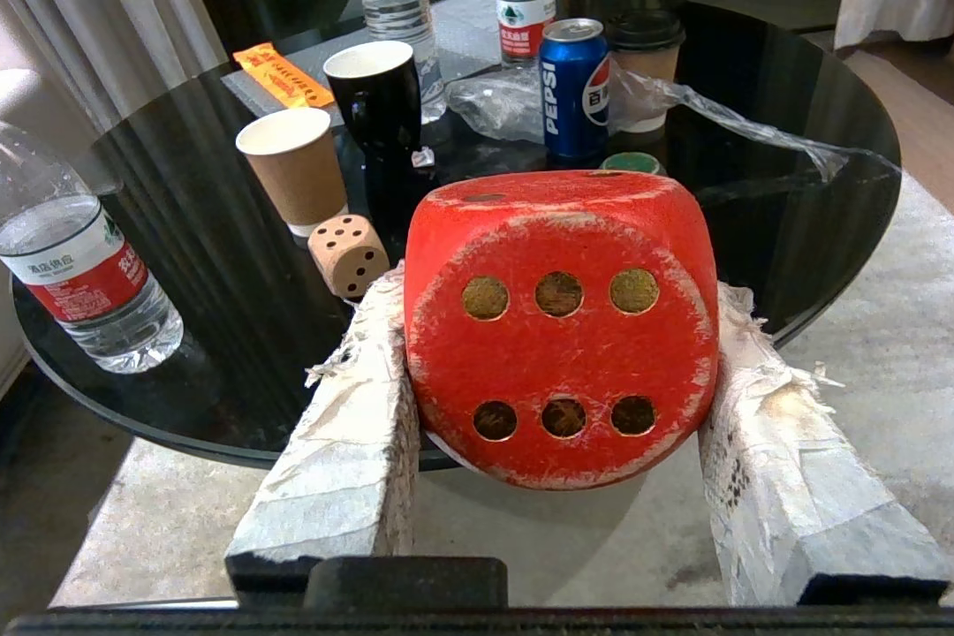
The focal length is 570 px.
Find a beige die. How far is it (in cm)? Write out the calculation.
Pixel: (349, 256)
Edge pixels: (319, 271), (381, 241)
Size in pixels = √((381 - 319)² + (271 - 241)²) = 69 px
Physical size ≈ 5.3 cm
Distance = focal length · physical size / size in pixels = 570 · 5.3 / 69 = 43.8 cm
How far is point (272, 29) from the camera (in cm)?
169.6
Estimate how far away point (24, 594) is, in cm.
77.8
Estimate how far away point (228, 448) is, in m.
0.37
